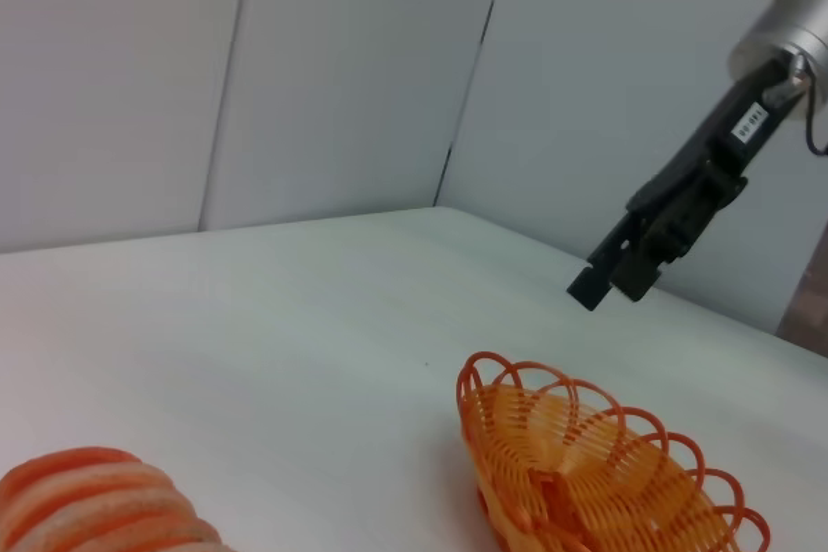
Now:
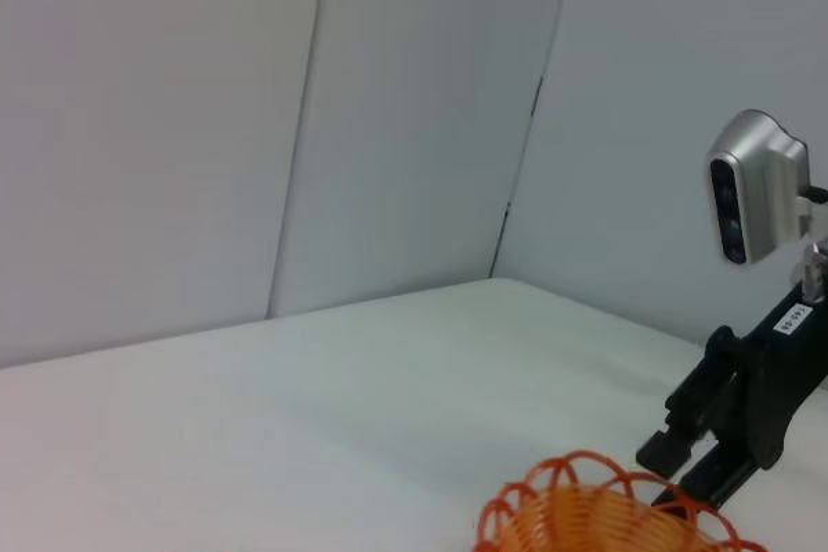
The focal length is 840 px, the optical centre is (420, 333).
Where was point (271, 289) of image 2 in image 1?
[204, 201]
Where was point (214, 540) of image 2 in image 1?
[132, 440]
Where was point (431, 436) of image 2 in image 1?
[364, 352]
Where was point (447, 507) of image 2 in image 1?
[375, 419]
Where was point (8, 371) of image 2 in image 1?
out of view
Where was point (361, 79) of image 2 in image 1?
out of view
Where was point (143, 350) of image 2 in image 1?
[64, 255]
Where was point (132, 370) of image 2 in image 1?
[51, 273]
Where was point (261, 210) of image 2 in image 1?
[194, 116]
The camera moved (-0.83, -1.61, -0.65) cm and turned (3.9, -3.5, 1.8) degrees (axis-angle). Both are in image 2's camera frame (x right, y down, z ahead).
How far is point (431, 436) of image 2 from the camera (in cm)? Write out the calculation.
Same point in image 1: (364, 352)
Lens distortion: small
Without the rotation = (364, 352) rotated by (-3.9, 3.5, -1.8) degrees = (417, 410)
Parallax in y = 410 − 436 = -26 px
Pixels from centre = 410 − 333 = 77 px
Depth = (focal length × move down − pixels from centre × move ahead) ÷ parallax = (840 × (-1.61) − 77 × (-0.65)) ÷ (-26) = (-1352.4 − (-50.05)) ÷ (-26) = -1302.35 ÷ (-26) = 50.1 cm
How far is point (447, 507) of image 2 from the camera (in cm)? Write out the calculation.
Same point in image 1: (375, 419)
Lens distortion: small
Without the rotation = (375, 419) rotated by (-3.9, 3.5, -1.8) degrees = (430, 478)
Parallax in y = 478 − 507 = -29 px
Pixels from centre = 478 − 333 = 145 px
Depth = (focal length × move down − pixels from centre × move ahead) ÷ parallax = (840 × (-1.61) − 145 × (-0.65)) ÷ (-29) = (-1352.4 − (-94.25)) ÷ (-29) = -1258.15 ÷ (-29) = 43.4 cm
